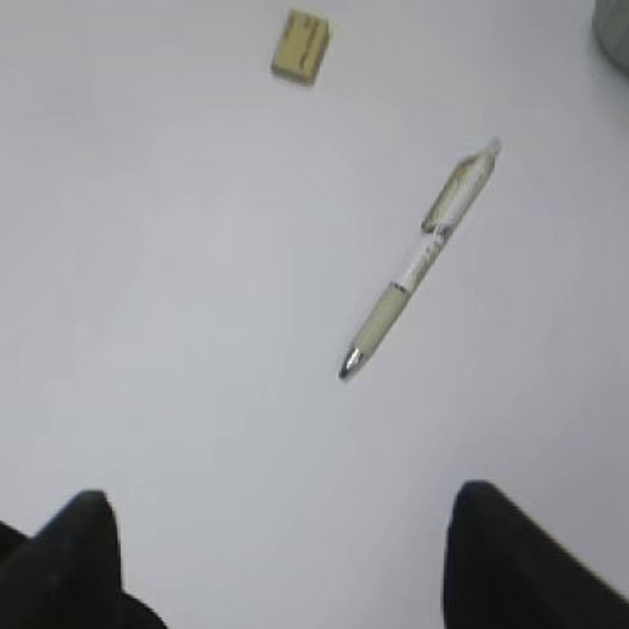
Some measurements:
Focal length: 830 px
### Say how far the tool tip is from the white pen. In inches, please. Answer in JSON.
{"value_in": 12.1}

